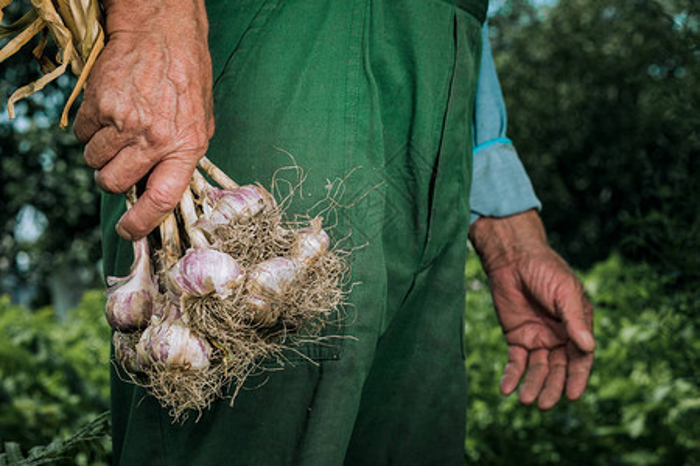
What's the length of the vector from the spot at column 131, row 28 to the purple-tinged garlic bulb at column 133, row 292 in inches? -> 8.2 inches
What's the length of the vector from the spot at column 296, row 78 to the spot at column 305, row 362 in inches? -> 9.4 inches
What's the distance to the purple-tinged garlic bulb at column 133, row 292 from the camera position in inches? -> 36.5 inches
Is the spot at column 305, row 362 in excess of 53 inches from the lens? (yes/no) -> no
